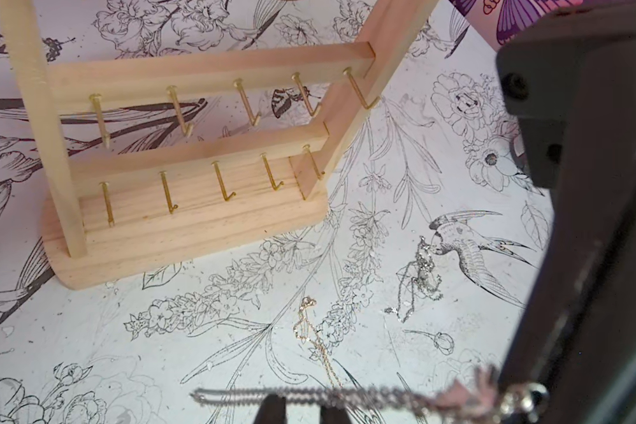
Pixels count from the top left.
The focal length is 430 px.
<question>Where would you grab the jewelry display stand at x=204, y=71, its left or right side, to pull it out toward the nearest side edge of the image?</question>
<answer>left</answer>
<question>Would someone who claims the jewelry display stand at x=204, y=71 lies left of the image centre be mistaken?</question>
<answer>no</answer>
